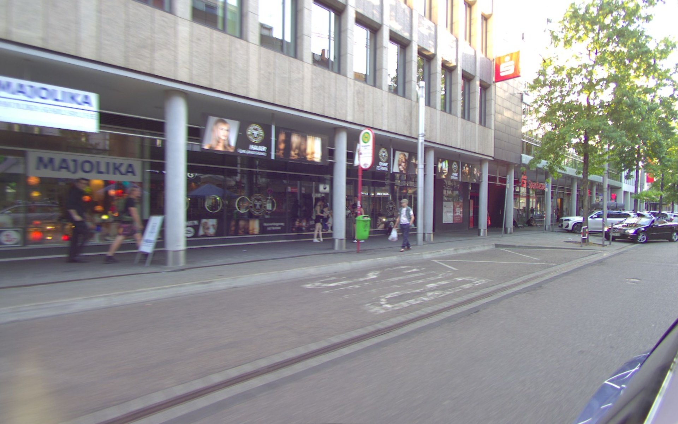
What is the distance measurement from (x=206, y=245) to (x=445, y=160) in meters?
10.5

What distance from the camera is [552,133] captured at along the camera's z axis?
1622 cm

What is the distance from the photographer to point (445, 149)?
15728mm

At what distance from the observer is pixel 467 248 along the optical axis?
12199 millimetres

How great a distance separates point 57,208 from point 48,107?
384cm

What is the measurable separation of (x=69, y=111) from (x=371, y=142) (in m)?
8.46

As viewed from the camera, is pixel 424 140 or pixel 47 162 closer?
pixel 47 162

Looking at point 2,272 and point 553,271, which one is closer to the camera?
point 2,272

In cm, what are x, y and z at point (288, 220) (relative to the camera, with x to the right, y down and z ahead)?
(-180, 48, 1380)

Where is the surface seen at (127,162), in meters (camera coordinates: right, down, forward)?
(-5.94, -1.25, 10.08)

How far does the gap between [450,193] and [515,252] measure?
966cm

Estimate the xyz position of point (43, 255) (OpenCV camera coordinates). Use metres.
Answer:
(-7.33, 1.16, 8.83)

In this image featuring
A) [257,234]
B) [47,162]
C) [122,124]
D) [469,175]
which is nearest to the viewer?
[47,162]

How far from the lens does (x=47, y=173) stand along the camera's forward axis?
8.89m

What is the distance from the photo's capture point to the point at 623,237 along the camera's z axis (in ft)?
65.1

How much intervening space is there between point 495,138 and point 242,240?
1355cm

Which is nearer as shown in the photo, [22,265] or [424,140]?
[22,265]

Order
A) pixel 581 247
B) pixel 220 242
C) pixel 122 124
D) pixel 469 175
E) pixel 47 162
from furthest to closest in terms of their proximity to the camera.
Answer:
1. pixel 469 175
2. pixel 581 247
3. pixel 220 242
4. pixel 122 124
5. pixel 47 162

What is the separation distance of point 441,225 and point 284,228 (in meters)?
10.8

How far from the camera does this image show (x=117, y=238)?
27.1 ft

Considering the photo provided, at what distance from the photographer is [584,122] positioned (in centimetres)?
1473

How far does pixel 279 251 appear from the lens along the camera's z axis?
33.5 feet

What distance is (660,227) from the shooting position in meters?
18.1
